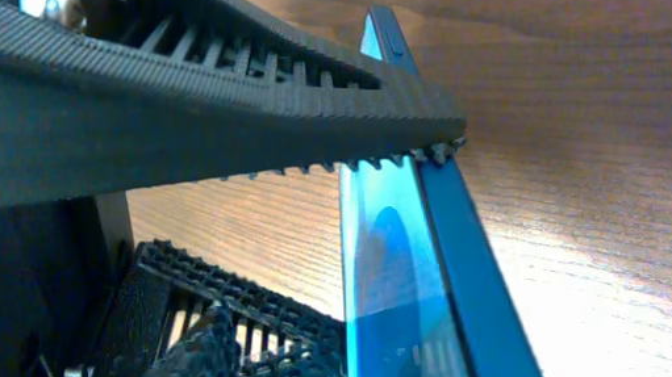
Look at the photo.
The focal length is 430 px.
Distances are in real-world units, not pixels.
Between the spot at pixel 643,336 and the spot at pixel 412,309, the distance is 136 mm.
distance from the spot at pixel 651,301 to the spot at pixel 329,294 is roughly 137 mm
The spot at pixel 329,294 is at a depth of 229 mm.
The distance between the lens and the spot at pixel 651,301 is 156 mm.
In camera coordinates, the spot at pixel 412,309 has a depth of 67 mm.
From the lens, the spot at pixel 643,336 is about 157 mm away.
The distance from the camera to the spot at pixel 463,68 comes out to 195 mm.
